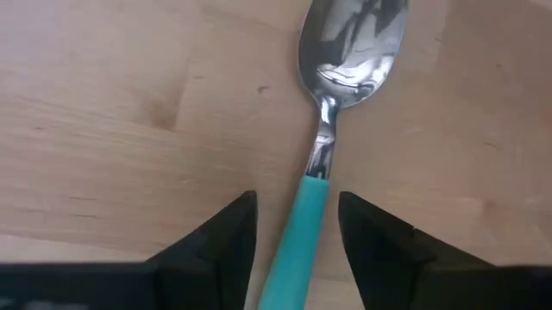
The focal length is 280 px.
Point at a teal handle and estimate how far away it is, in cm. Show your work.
Location: (286, 285)
Edges: (280, 241), (316, 251)
Size in the image = sqrt((316 - 280)**2 + (251 - 241)**2) = 37 px
Actual size ~ 1.3 cm
Distance from the camera = focal length * actual size / size in the image = 280 * 1.3 / 37 = 9.8 cm
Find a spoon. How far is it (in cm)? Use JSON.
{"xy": [354, 28], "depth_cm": 9.8}
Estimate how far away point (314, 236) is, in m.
0.100
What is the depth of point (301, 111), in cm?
11.3
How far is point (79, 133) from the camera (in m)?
0.103
